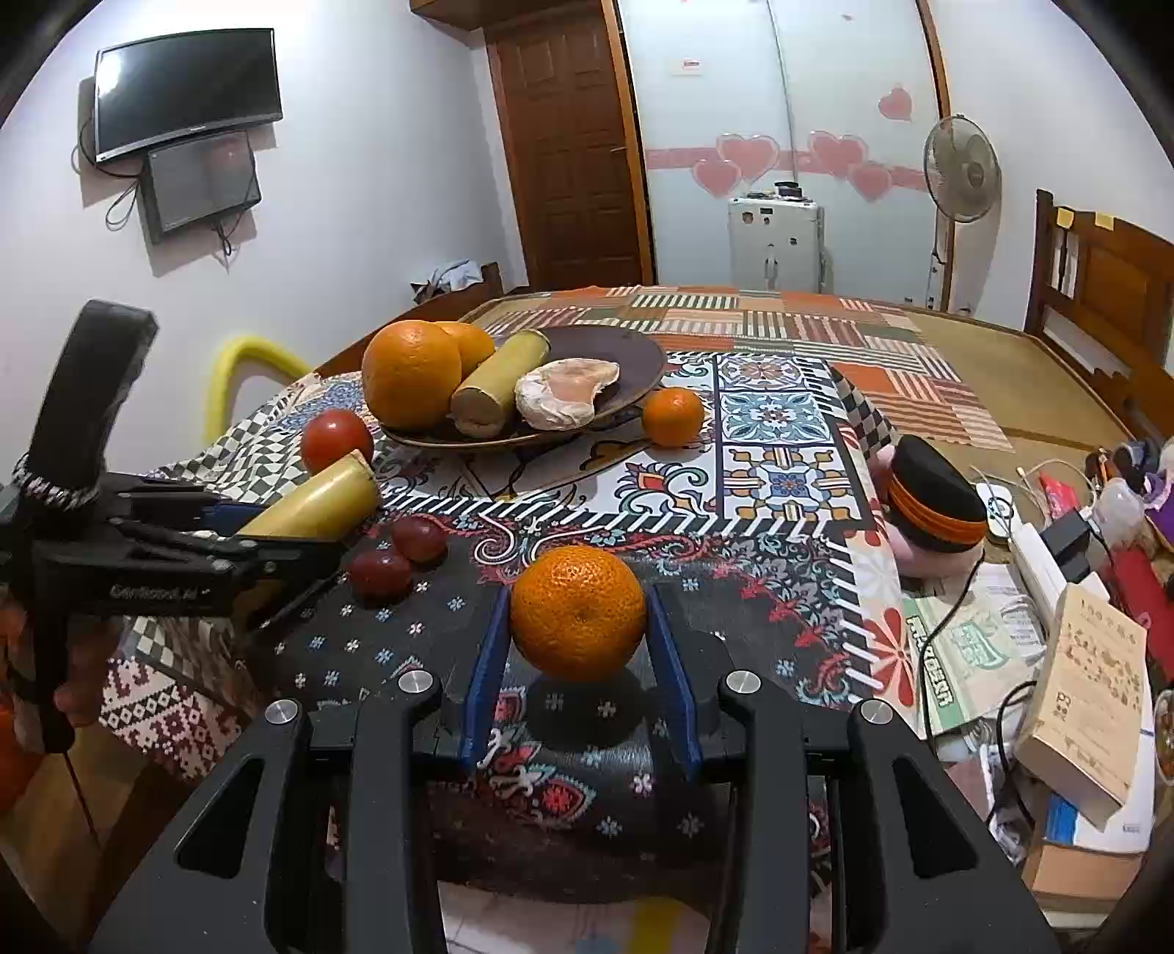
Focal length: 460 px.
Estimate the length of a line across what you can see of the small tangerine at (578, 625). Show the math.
Actual span ≈ 3.6 cm
Edges: (578, 545), (578, 681)
Span in pixels = 681 - 545 = 136 px
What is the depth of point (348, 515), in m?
0.202
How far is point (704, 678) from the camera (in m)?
0.078
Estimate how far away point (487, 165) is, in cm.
227.1
